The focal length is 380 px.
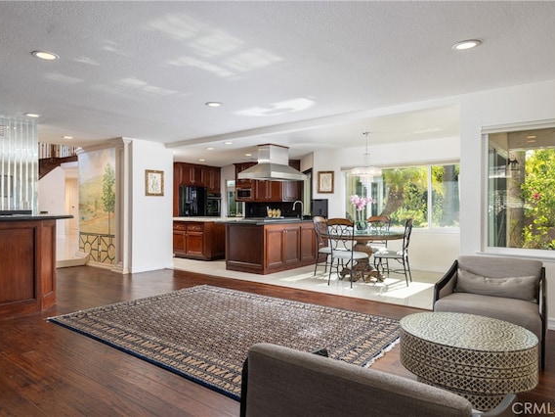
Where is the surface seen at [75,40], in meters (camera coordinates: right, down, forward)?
(-1.46, -1.21, 2.74)

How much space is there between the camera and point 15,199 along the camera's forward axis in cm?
545

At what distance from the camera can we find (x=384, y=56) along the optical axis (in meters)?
3.07

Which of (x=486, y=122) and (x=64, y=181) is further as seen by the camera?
(x=64, y=181)

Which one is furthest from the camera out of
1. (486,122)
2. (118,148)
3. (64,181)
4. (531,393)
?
(64,181)

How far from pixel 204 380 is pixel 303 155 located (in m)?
6.77

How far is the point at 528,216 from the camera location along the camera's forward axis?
3.95 metres

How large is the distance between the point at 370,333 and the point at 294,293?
70.0 inches

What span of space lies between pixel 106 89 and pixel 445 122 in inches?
175

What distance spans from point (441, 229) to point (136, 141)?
18.7 feet

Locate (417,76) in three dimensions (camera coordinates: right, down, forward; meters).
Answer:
(1.30, -1.22, 3.55)

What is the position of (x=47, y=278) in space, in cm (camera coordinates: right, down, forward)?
(-263, 80, 430)

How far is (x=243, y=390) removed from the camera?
1089 mm

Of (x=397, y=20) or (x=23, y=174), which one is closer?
(x=397, y=20)

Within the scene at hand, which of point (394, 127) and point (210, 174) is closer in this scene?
point (394, 127)

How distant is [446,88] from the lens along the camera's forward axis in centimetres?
391

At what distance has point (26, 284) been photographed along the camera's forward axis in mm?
4025

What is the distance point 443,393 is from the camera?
0.81 meters

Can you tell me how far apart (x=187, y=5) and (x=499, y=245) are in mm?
3748

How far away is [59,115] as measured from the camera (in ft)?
16.4

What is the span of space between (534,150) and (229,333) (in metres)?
3.52

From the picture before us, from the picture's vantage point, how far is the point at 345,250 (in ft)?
19.4

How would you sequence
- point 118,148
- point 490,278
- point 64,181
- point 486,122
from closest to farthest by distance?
point 490,278 < point 486,122 < point 118,148 < point 64,181
